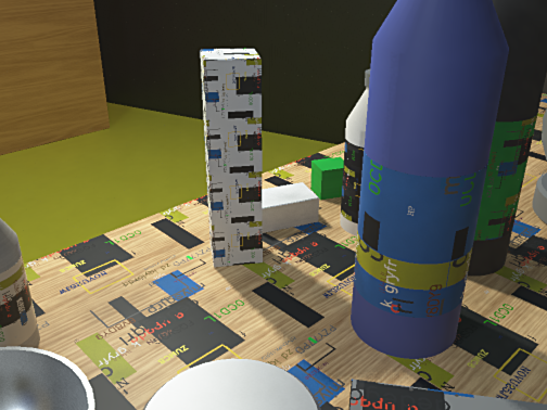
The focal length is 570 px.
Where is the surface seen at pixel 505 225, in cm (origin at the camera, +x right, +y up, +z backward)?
(21.4, -1.9, -51.8)

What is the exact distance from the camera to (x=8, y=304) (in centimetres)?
41.5

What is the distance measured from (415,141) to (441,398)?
16.3cm

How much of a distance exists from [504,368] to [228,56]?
0.328 meters

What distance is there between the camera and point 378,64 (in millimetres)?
364

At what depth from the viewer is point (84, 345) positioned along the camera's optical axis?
1.490 ft

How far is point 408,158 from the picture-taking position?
36.7 centimetres

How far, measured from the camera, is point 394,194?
0.383m

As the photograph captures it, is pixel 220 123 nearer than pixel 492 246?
Yes

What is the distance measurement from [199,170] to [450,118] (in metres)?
2.498

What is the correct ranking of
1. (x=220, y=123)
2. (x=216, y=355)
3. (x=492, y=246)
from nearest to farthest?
(x=216, y=355), (x=220, y=123), (x=492, y=246)

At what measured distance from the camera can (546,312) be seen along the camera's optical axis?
19.21 inches

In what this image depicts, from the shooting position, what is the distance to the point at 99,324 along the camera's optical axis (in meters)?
0.476

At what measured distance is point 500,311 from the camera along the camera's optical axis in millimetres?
489

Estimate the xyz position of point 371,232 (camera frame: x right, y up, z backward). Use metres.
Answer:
(0.072, -0.020, -0.411)

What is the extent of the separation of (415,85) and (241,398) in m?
0.209
